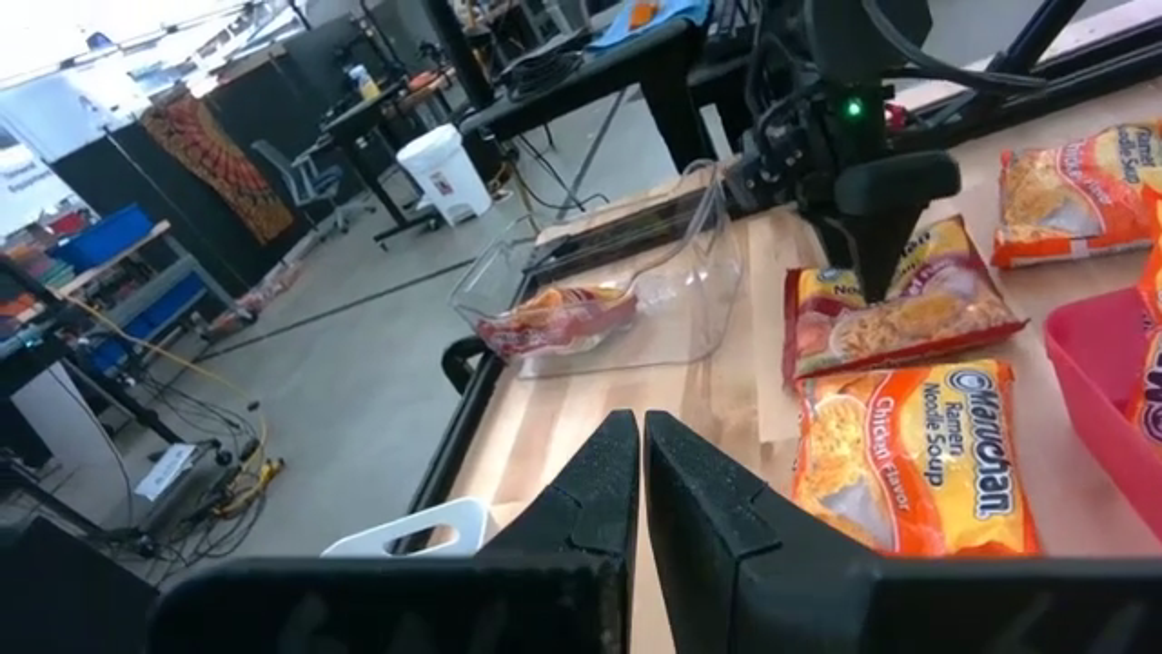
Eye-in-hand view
Question: On screen, must the white bin at column 433, row 157 move down or up to reach the orange-yellow Maruchan packet at column 905, row 471?
(A) down
(B) up
Answer: (A)

Question: As the frame is displayed, does the orange Maruchan packet at column 941, row 315 sit down or up from the white bin at column 433, row 157?
(A) down
(B) up
Answer: (A)

Question: Across the image, toward the orange Maruchan packet at column 941, row 315, which way does the white bin at column 433, row 157 need to go? Left or right?
(A) right
(B) left
Answer: (A)

Question: which direction does the orange-yellow Maruchan packet at column 905, row 471 need to be dragged to reach the white bin at column 433, row 157, right or left?
(A) right
(B) left
Answer: (B)

Question: is the white bin at column 433, row 157 less than 20cm across
(A) Yes
(B) No
Answer: (B)

Question: To reach the orange Maruchan packet at column 941, row 315, which is stationary, would the white bin at column 433, row 157 move closer to the camera or farther from the camera?
(A) farther
(B) closer
Answer: (B)

Question: Destination is the white bin at column 433, row 157. Moving the orange-yellow Maruchan packet at column 905, row 471 there: closer to the camera or farther from the camera?
(A) farther
(B) closer
Answer: (A)

